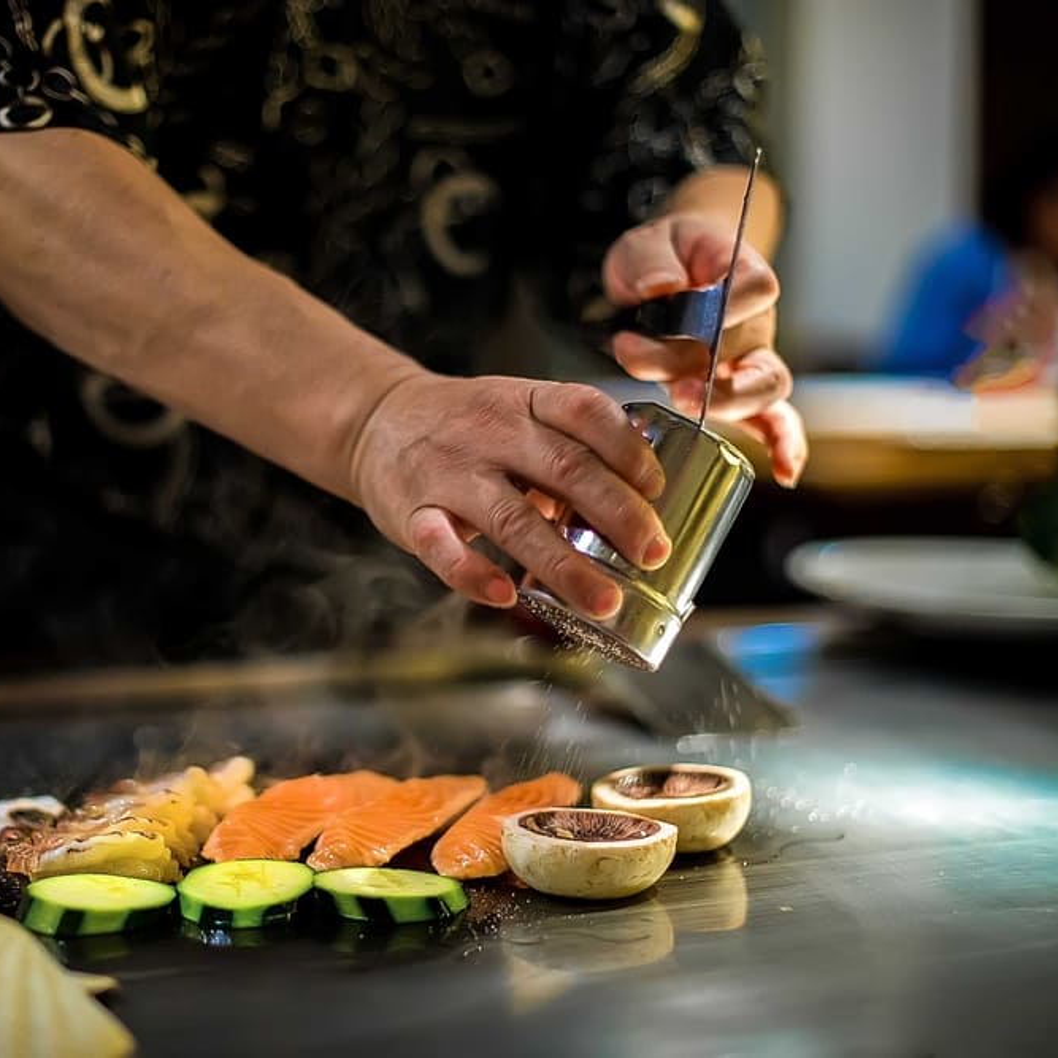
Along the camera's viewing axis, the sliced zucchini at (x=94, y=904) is 0.77 metres out.
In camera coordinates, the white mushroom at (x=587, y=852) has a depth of 0.81 metres.
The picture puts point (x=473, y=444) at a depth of 0.82 metres.
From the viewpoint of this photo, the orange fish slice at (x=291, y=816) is 0.88 metres away.
